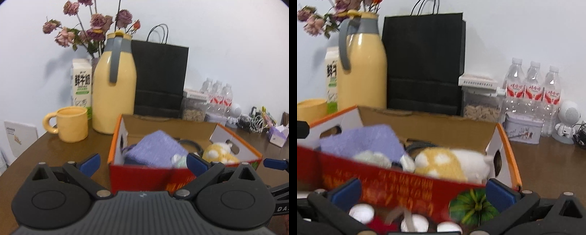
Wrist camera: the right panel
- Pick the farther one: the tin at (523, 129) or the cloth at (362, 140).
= tin
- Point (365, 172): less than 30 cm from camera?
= Yes.
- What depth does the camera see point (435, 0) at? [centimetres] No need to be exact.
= 56
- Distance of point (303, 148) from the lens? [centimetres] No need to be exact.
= 20
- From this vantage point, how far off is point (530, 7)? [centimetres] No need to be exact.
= 51
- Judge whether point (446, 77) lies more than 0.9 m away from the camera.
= No.
